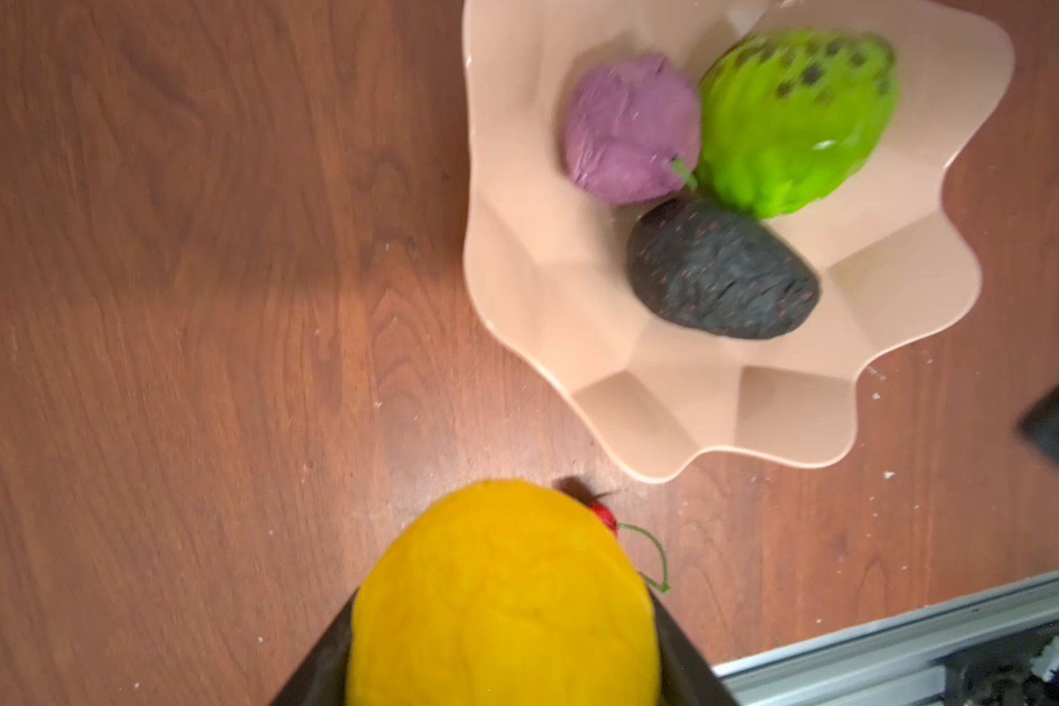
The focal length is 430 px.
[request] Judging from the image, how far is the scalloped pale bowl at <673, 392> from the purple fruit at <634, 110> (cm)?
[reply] About 12.0cm.
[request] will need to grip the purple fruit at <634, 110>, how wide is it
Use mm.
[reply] About 54mm.
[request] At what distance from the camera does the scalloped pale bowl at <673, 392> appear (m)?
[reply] About 0.212m.
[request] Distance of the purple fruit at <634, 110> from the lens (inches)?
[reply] About 6.7in.
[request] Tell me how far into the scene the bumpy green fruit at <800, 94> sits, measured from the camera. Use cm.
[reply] About 16.5cm.
